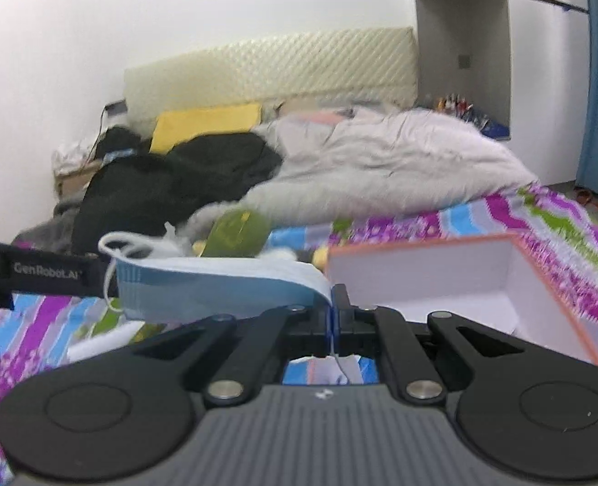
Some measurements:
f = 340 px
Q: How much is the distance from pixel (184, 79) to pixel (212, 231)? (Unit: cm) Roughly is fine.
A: 164 centimeters
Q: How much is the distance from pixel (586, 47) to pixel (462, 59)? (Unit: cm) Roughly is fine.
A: 92 centimeters
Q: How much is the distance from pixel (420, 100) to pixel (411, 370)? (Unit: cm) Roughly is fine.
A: 219 centimeters
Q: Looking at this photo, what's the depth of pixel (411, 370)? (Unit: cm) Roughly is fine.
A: Approximately 6 centimeters.
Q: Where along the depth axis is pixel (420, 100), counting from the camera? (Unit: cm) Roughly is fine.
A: Somewhere near 190 centimeters.
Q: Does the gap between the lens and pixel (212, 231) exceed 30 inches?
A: No.
